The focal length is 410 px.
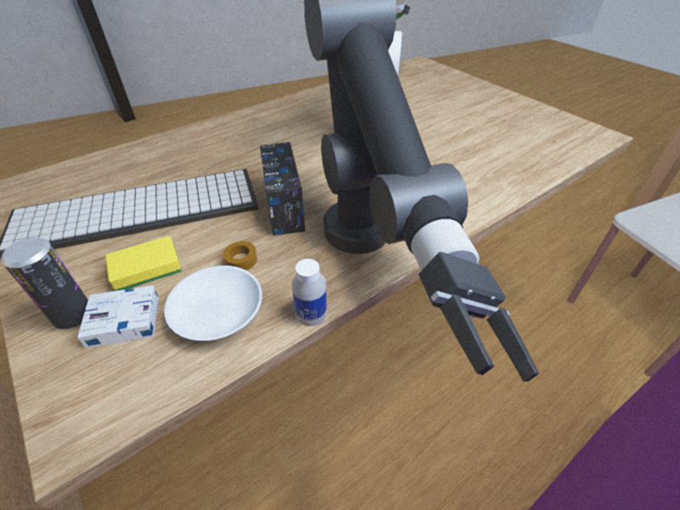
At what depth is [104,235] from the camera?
703 millimetres

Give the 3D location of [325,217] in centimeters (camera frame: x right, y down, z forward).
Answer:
(-2.4, -6.5, 69.9)

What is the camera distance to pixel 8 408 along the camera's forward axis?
3.543ft

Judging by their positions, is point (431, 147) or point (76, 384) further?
point (431, 147)

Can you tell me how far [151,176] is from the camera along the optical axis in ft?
2.798

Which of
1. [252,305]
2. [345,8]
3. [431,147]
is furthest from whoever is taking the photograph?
[431,147]

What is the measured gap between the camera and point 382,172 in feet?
1.707

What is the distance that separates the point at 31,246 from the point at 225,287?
0.246 m

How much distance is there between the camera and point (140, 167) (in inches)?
34.59

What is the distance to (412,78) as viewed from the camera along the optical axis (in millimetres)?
1226

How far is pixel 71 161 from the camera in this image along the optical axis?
0.897 metres

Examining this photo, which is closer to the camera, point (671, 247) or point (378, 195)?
point (378, 195)

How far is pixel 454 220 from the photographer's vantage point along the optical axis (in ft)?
1.547

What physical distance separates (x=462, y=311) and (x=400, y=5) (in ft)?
3.400

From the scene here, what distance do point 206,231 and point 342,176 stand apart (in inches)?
11.54

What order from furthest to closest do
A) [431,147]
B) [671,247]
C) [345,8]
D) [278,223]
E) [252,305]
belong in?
[671,247] → [431,147] → [278,223] → [252,305] → [345,8]

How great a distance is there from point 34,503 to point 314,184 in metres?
0.994

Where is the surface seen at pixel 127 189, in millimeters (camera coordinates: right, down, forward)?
(-415, -127, 794)

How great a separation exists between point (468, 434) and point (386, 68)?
49.27 inches

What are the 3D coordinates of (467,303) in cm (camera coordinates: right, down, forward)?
(12.6, 4.8, 40.4)

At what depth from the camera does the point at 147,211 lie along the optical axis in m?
0.741

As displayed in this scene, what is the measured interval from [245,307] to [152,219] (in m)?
0.270

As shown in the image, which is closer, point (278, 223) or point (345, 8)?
point (345, 8)
